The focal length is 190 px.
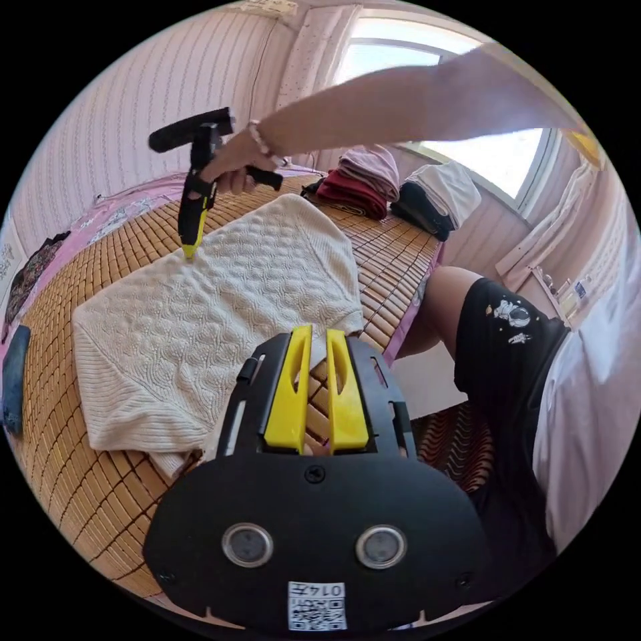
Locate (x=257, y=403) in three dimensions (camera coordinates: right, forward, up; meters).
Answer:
(-0.027, 0.071, -0.031)

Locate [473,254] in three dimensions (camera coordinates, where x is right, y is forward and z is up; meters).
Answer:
(1.170, 1.114, 0.565)

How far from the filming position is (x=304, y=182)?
2.286 ft

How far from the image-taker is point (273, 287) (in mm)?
240

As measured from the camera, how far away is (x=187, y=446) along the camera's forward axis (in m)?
0.11

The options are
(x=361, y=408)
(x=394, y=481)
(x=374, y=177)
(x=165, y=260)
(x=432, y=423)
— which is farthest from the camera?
(x=374, y=177)

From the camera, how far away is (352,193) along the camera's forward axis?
0.46m

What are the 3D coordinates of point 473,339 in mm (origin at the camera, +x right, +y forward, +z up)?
(248, 251, -20)

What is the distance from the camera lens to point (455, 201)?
447 mm

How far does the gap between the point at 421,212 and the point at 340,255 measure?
47.7cm

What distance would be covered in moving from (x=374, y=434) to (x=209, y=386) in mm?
150

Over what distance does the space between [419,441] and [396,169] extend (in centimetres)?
84.5

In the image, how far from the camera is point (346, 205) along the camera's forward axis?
0.49 meters

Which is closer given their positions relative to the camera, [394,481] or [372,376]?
[394,481]

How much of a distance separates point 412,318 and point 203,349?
0.33m

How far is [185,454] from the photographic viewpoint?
0.357ft

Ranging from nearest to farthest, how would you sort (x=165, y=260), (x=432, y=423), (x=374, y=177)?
(x=165, y=260) < (x=432, y=423) < (x=374, y=177)

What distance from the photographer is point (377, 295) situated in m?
0.28

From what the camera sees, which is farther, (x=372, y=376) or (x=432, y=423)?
(x=432, y=423)

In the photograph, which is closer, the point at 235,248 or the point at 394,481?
the point at 394,481

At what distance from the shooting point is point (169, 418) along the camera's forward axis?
120 mm

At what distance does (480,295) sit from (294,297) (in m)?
0.31

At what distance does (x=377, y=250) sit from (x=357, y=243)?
0.05 m
